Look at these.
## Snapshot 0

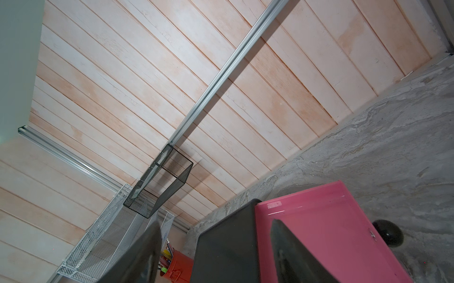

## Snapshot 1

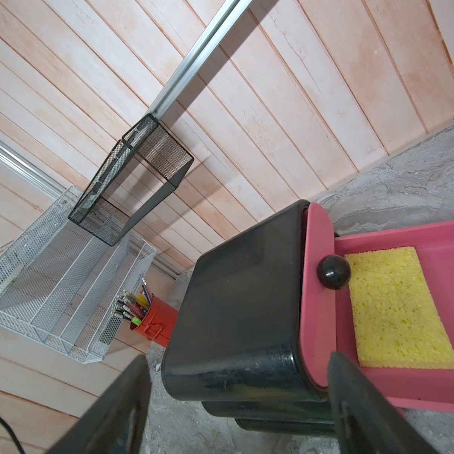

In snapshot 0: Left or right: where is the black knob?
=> Right
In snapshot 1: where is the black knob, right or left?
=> Right
